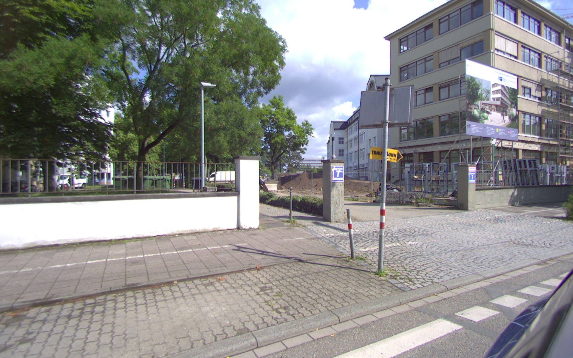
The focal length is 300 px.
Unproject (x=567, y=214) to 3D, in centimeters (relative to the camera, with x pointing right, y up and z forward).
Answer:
(1138, -149, 1182)

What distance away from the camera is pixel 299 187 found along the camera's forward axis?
34.9m

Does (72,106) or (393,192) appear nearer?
(72,106)

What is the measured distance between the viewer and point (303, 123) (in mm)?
38788

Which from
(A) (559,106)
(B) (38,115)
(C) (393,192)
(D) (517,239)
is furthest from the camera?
(A) (559,106)

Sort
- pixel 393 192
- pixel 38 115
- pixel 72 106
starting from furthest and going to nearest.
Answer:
pixel 393 192 → pixel 38 115 → pixel 72 106

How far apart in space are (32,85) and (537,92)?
4716 centimetres

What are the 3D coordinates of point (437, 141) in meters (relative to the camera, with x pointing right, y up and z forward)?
(18.81, 3.96, 36.10)

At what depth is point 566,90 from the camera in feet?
123

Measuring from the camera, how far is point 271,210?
453 inches

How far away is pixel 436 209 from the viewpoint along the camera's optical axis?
1270 cm

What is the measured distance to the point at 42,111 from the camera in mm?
14200

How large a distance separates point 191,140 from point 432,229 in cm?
1791

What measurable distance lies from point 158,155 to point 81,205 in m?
50.8

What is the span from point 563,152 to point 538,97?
9481mm

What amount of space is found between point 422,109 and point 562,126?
50.9ft

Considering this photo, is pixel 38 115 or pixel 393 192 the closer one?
pixel 38 115

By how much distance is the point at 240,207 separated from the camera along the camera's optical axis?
7.94m

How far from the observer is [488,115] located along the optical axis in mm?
14784

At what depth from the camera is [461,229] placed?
877 cm

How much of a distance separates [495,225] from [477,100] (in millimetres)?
7577

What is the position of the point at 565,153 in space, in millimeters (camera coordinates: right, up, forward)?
(33577, 2478, 35177)

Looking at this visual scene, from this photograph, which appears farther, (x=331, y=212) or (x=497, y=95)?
(x=497, y=95)
